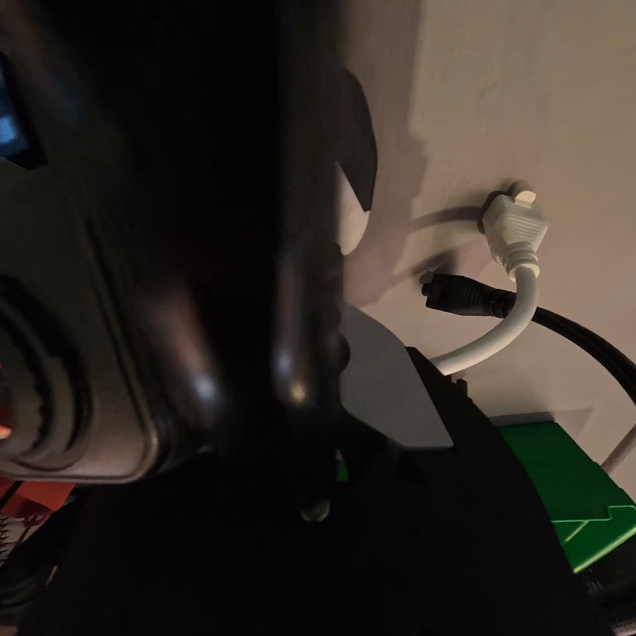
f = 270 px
Operator: How far into the scene is the white plug @ <513, 227>, counting from the camera in cm? Just the number.
Robot: 15
Operator: Which sits closer to the camera, the green block @ <567, 488> or the spot at pixel <467, 21>, in this frame?
Robot: spot at pixel <467, 21>
Operator: The loose black plug @ <457, 296> is how far from the camera in cm? Just the number.
Robot: 19
Operator: So which is further, the spot at pixel <484, 182> or the spot at pixel <529, 426>?
Robot: spot at pixel <529, 426>
Operator: What's the distance to the spot at pixel <165, 195> from the camera position in cm? Just the number.
Robot: 3
Operator: In the actual world, the loose black plug @ <457, 296> is how far from the white plug @ <513, 227> in cm? Just the number.
Robot: 5
Operator: does the spot at pixel <420, 372> sit further than 10 centimeters away from the lens
Yes or no?
Robot: no
